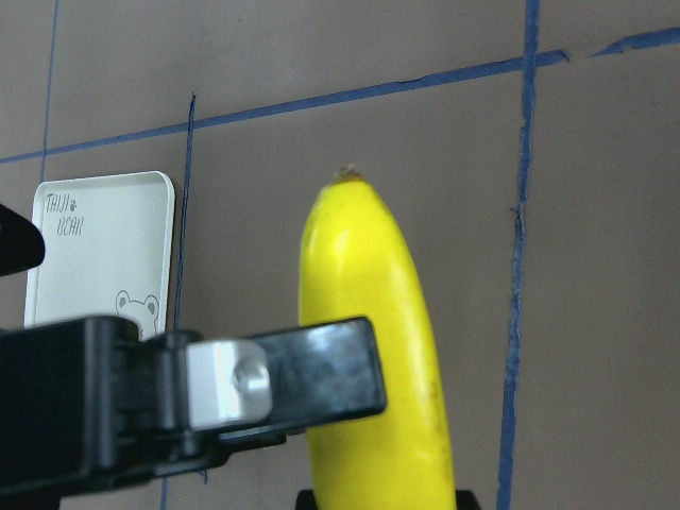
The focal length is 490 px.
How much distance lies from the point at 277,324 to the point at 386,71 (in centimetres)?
26.2

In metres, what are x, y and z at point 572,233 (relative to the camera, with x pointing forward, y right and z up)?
(0.339, 0.159, 0.014)

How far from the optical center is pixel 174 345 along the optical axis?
0.357 feet

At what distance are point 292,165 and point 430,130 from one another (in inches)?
5.99

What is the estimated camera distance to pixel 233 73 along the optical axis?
0.56 meters

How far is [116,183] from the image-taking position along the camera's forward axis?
68.2 centimetres

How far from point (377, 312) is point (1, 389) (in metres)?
0.09

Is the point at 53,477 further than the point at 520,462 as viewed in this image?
No

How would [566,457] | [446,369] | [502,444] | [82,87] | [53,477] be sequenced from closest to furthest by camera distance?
[53,477] < [566,457] < [502,444] < [446,369] < [82,87]

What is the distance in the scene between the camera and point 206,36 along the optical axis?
58.8 cm

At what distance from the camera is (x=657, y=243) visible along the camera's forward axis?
0.31 metres

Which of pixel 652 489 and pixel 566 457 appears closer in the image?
pixel 652 489

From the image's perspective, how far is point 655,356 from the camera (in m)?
0.31

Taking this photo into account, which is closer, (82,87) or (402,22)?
(402,22)

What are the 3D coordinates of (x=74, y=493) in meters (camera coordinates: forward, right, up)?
(0.102, -0.056, -0.050)

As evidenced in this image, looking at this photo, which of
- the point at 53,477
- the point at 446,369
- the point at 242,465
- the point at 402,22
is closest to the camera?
the point at 53,477

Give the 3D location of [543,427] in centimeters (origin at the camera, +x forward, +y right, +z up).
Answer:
(34.3, 14.1, -12.2)

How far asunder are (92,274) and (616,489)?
0.68 metres

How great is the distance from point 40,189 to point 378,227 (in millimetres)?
847

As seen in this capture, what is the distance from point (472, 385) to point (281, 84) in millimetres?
348

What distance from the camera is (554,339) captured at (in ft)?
1.12

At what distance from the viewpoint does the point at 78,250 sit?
74.0 cm

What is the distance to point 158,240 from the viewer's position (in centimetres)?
61.8
